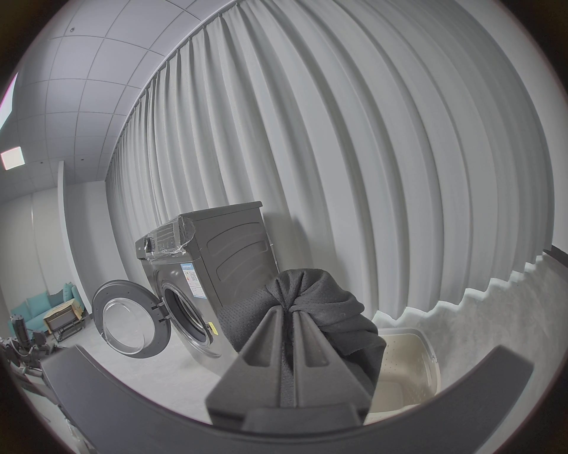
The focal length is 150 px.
> need distance the point at (190, 177) to the point at (250, 112)
Report lengths in cm.
Roughly 66.9 centimeters in a straight line.
> Which has the larger distance to the camera, the point at (250, 112) or the point at (190, 177)?
The point at (190, 177) is more distant.
> Camera-to-point at (348, 121) range, in cm?
Depth: 61.0 centimeters.
> Along the viewing direction, how far away is the point at (192, 225), in cm?
The depth is 38.2 centimeters.
